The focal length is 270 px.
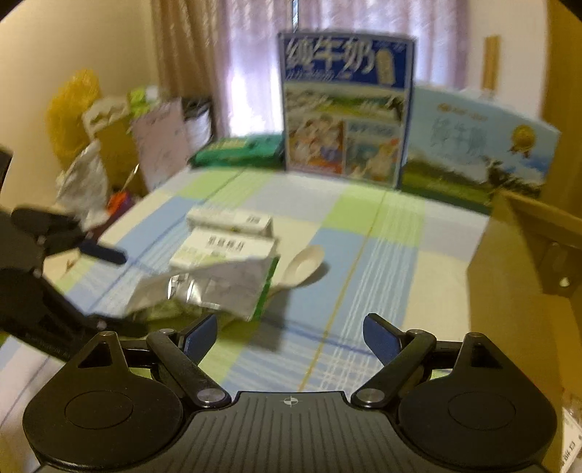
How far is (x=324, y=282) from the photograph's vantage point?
30.7 centimetres

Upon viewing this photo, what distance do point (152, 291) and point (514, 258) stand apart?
0.34 metres

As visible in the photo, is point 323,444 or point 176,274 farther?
point 176,274

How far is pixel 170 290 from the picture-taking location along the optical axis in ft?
0.77

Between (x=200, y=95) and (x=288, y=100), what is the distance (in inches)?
47.93

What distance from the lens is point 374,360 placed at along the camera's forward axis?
9.06 inches

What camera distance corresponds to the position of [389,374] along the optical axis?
0.208 ft

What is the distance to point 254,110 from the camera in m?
1.33

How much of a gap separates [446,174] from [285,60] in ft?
1.07

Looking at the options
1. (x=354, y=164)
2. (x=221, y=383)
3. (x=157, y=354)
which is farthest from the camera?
(x=354, y=164)

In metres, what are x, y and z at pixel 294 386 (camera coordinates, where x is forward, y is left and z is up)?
(0.218, -0.007, -0.122)

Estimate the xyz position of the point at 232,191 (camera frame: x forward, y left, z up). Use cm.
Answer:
(46.6, 9.5, 10.1)

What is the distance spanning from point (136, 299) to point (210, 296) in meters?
0.09

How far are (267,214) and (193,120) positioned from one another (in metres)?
1.10

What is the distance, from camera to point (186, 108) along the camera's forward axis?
120.7 cm

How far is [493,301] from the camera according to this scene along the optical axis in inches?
7.58

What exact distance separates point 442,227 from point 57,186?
48.00 inches

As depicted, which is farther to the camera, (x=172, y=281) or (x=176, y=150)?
(x=176, y=150)

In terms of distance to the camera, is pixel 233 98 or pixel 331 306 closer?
pixel 331 306

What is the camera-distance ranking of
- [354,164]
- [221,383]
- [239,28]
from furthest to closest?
1. [239,28]
2. [354,164]
3. [221,383]

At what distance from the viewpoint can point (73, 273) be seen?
1.077ft

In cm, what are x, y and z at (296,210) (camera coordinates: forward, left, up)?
(41.5, -1.6, 5.9)

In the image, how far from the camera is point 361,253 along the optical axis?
1.109 feet
